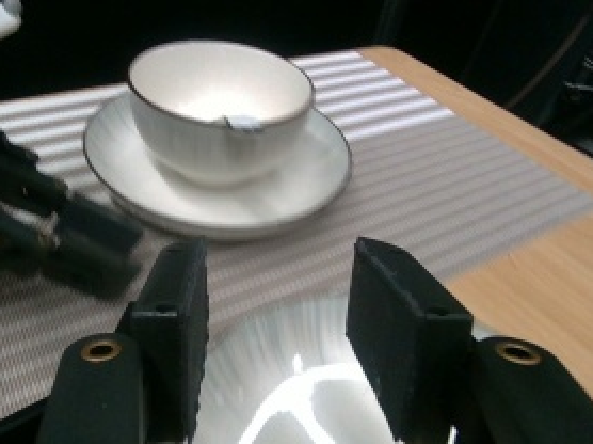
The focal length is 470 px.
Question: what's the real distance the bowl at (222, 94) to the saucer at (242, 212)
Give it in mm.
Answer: About 93mm

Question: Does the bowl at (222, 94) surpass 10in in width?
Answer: No

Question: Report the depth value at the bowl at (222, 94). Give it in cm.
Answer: About 33.0cm

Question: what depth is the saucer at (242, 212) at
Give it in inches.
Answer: About 11.7in

